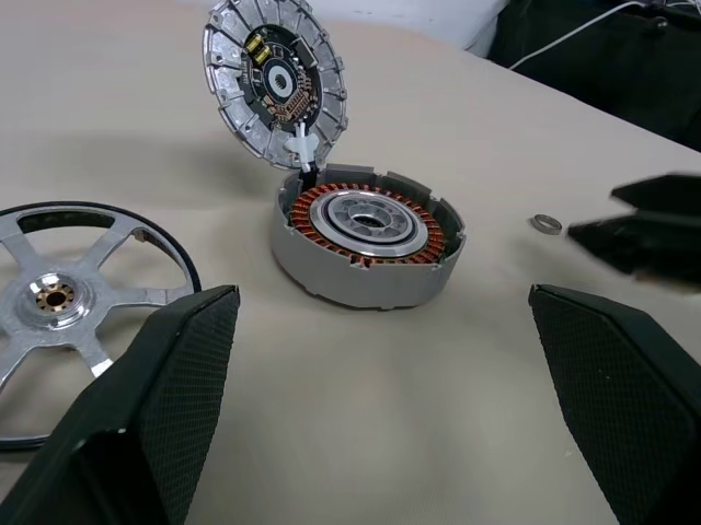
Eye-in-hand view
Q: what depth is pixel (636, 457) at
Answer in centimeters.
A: 7 centimeters.
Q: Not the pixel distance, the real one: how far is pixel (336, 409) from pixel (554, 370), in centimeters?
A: 8 centimeters.
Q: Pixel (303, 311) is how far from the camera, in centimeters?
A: 18 centimeters.
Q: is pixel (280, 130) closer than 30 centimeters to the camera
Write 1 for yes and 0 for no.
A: 1
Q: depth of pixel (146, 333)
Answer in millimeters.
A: 71 millimeters.
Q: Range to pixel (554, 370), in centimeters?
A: 9 centimeters.
